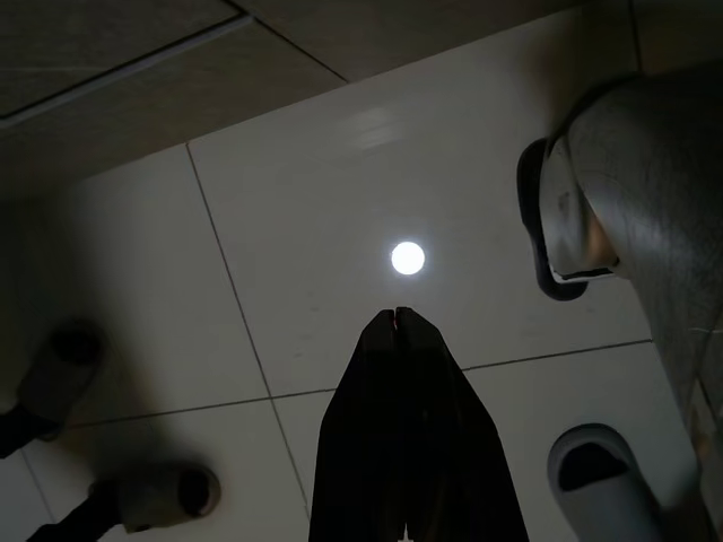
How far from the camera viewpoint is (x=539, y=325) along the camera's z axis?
23.49 inches

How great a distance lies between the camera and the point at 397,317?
0.322 ft

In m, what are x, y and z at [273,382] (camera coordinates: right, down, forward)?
(-0.132, 0.169, 0.700)

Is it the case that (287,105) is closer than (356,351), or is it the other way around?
(356,351)

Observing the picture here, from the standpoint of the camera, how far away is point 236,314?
69.9 cm

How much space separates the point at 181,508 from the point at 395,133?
69.5cm

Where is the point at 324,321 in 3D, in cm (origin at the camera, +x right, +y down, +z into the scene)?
(-4.9, 6.9, 65.7)

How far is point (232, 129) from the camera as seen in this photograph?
1.998 ft

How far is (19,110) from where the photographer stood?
0.375 meters

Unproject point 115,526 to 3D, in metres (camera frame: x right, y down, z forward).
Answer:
(-0.448, 0.467, 0.822)

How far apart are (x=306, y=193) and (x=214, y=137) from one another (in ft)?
0.498

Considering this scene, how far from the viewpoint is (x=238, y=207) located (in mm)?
645

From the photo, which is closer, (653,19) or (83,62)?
(83,62)

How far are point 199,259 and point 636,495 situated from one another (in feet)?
2.270

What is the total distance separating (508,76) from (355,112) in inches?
7.46

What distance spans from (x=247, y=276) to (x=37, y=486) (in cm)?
63.7

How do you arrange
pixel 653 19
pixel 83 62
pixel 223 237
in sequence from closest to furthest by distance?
pixel 83 62
pixel 653 19
pixel 223 237

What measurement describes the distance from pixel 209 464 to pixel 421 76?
2.296 ft

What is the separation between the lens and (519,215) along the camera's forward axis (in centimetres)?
56.6

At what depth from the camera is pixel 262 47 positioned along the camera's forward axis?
1.236 feet

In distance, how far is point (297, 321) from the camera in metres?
0.666

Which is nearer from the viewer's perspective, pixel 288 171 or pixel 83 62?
pixel 83 62

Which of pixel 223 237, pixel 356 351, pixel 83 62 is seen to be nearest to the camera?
pixel 356 351
